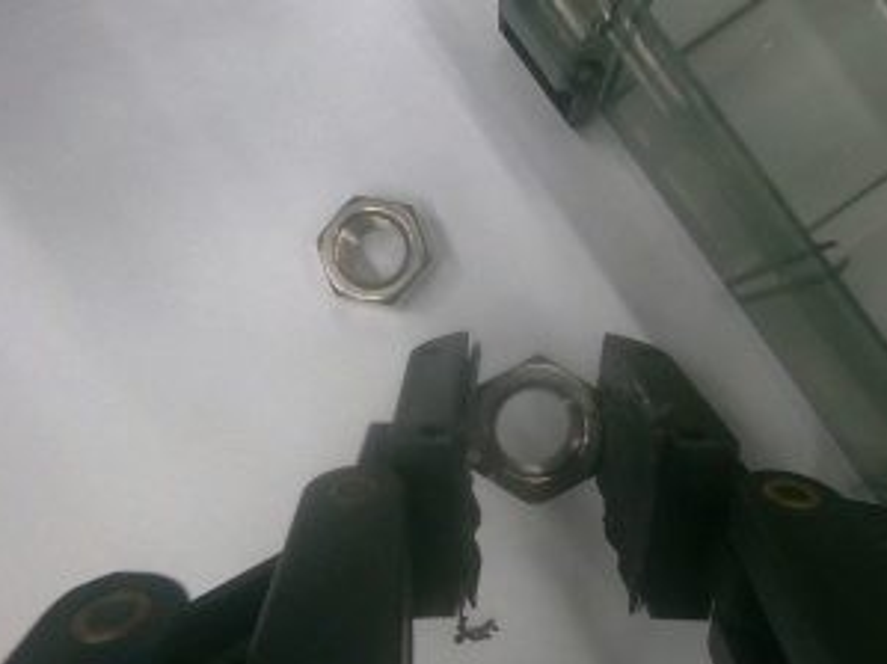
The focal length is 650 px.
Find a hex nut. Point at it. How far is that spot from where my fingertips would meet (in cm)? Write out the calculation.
Where the fingertips would meet: at (521, 392), depth ≈ 11.2 cm
Hex nut: at (369, 214), depth ≈ 12.7 cm
Ahead = object depth - fingertip depth = 12.7 - 11.2 = 1.5 cm
Right of the fingertips ≈ -2.9 cm
Down from the fingertips ≈ -3.4 cm
Straight-line distance = √(ahead² + right² + down²) = √(1.5² + (-2.9)² + (-3.4)²) = 4.7 cm
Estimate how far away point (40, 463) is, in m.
0.14
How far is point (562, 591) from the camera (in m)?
0.13
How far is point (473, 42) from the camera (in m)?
0.14
